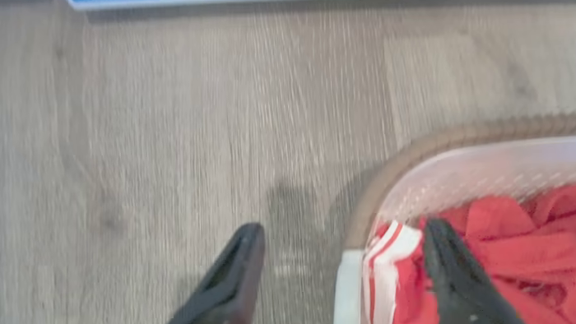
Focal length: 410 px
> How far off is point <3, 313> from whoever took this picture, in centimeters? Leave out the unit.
33.3
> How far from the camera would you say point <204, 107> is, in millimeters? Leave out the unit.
365
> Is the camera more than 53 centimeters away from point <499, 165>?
no
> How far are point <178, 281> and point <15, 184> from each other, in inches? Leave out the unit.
6.3
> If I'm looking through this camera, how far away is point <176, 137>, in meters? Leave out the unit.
0.359
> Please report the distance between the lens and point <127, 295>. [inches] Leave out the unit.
12.9
